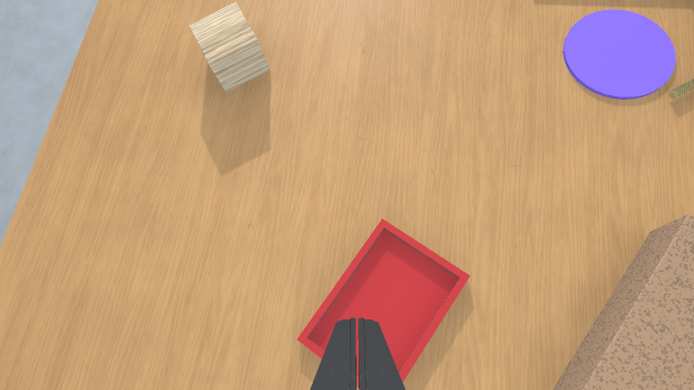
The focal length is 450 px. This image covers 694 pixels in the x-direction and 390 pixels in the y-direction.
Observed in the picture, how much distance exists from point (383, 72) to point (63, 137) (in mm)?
318

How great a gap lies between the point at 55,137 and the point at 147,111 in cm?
9.3

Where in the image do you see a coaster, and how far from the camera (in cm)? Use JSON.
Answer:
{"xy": [619, 54], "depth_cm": 41.2}

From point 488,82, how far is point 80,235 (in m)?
0.395

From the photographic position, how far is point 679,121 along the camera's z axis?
390 mm

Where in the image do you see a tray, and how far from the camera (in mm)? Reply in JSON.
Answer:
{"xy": [390, 296], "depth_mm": 360}

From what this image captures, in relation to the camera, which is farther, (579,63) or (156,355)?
(579,63)

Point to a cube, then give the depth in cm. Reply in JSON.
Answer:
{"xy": [230, 46], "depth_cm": 39.8}

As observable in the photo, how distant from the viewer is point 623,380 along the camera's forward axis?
28.5 cm

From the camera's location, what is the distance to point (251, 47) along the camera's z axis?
40.5 cm

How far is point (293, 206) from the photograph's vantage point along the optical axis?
1.298ft

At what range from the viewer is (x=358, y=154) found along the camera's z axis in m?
0.407

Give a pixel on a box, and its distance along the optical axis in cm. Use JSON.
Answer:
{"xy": [647, 324], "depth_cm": 29.4}

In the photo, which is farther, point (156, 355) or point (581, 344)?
point (156, 355)

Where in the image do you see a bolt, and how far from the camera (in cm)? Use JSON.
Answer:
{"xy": [685, 87], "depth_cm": 38.9}

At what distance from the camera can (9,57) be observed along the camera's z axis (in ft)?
4.913

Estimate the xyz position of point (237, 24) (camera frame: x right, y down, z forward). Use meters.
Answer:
(-0.098, -0.153, 0.406)

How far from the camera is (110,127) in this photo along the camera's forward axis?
17.27 inches

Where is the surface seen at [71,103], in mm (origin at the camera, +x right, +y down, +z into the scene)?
(-276, -92, 452)

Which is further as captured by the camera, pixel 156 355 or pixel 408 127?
pixel 408 127

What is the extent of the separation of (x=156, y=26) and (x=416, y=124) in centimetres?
29.4

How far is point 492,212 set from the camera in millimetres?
379
